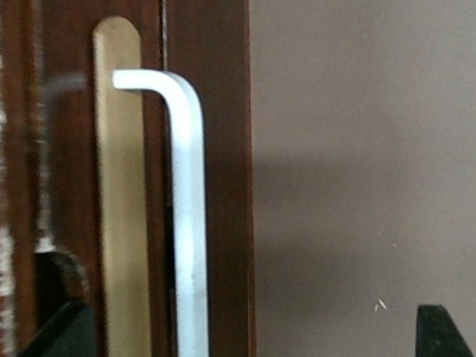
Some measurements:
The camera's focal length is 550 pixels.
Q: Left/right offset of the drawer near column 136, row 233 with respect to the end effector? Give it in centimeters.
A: 4.8 centimeters left.
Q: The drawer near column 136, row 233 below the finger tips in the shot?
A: No.
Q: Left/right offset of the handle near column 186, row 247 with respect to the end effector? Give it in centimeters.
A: 2.8 centimeters left.
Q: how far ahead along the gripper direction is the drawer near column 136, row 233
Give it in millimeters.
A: 48 millimeters.
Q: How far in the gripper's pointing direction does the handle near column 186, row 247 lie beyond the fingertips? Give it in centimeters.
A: 3.9 centimeters.
